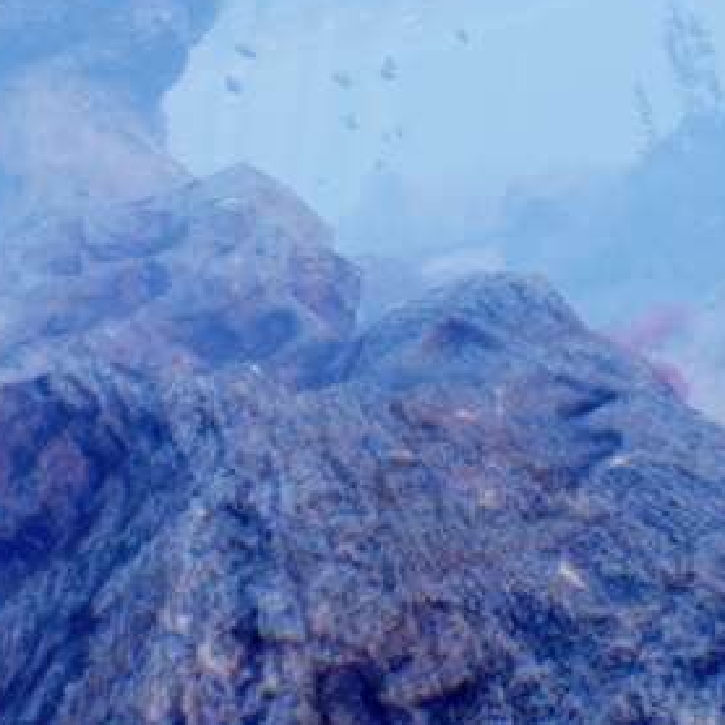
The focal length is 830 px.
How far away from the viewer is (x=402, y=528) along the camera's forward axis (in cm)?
442

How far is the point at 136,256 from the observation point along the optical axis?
12.3 metres

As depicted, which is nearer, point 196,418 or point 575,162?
point 196,418

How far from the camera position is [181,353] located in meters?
10.5

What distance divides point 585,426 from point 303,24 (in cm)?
4419

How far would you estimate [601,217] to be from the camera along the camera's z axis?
93.8 ft

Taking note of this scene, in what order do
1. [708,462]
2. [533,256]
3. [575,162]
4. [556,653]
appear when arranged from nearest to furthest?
1. [556,653]
2. [708,462]
3. [533,256]
4. [575,162]

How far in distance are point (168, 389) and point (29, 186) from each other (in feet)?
45.3

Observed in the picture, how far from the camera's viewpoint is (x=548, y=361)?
21.8 ft

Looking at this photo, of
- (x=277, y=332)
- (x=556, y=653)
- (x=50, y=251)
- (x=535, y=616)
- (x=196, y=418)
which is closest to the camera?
(x=556, y=653)

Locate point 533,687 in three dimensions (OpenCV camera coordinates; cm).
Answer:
(67, 117, 340)

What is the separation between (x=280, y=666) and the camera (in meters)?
3.77

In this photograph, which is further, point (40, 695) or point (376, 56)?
point (376, 56)

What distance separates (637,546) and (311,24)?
4626 centimetres

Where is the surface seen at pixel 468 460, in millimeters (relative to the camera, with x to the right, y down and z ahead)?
(640, 525, 5028)

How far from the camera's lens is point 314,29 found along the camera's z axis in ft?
156

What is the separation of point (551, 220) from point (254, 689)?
26404 mm

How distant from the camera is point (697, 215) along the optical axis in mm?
24487

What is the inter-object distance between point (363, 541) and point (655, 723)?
1.63 m

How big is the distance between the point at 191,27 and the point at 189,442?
17702 mm

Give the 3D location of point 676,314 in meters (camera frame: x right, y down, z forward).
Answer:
(6.69, -1.01, 17.12)

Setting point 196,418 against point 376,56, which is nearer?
point 196,418

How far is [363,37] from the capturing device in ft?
184
